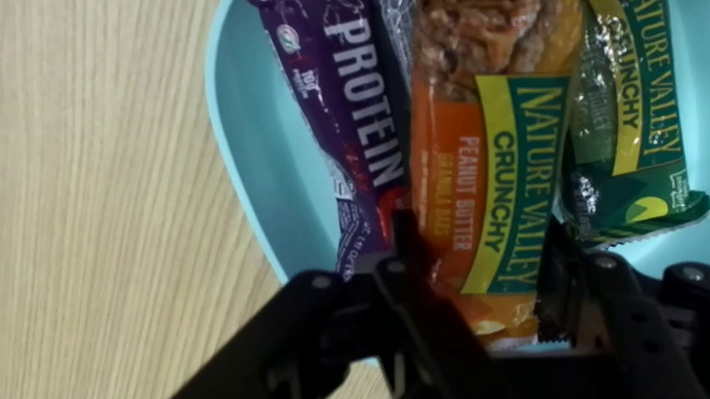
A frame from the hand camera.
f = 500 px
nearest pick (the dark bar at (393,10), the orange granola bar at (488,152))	orange granola bar
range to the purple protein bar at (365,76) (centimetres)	17.0
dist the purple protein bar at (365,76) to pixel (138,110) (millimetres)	112
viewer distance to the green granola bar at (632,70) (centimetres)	15.4
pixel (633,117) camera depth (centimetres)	16.0
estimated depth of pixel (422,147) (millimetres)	131
